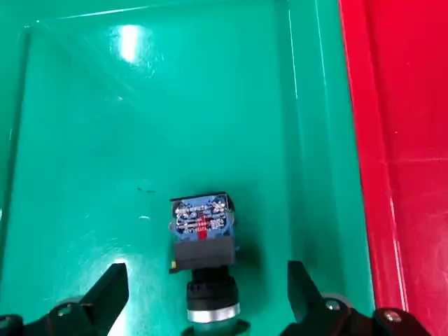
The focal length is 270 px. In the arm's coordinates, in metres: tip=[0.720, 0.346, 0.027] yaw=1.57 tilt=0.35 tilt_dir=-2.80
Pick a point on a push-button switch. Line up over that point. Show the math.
Push-button switch: pixel (205, 245)
Where the gripper would land: (210, 264)
Gap right in the picture: about 0.000 m
Gap up in the picture: about 0.011 m
Picture right, in the arm's axes = (cos(yaw), sin(yaw)) = (cos(1.57), sin(1.57)) = (0.001, 1.000)
Picture up, in the arm's axes = (-sin(yaw), cos(yaw)) = (-1.000, 0.001)
Move = gap right * picture right + gap up * picture up = 0.000 * (0.001, 1.000) + 0.011 * (-1.000, 0.001) = (-0.011, 0.000) m
Target = tip + move = (0.720, 0.346) + (-0.011, 0.000) = (0.709, 0.346) m
Distance to move = sqrt((-0.011)^2 + 0.000^2) = 0.011 m
Already lined up (within 0.02 m)? 0.011 < 0.02, so yes
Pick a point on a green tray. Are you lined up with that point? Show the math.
Green tray: pixel (139, 162)
Where the gripper would land: (210, 264)
Gap right in the picture: about -0.054 m
Gap up in the picture: about 0.067 m
Picture right, in the arm's axes = (cos(yaw), sin(yaw)) = (cos(1.57), sin(1.57)) = (0.001, 1.000)
Picture up, in the arm's axes = (-sin(yaw), cos(yaw)) = (-1.000, 0.001)
Move = gap right * picture right + gap up * picture up = -0.054 * (0.001, 1.000) + 0.067 * (-1.000, 0.001) = (-0.067, -0.054) m
Target = tip + move = (0.720, 0.346) + (-0.067, -0.054) = (0.653, 0.292) m
Distance to move = sqrt((-0.067)^2 + (-0.054)^2) = 0.086 m
Lined up (within 0.02 m)? 0.086 >= 0.02, so no
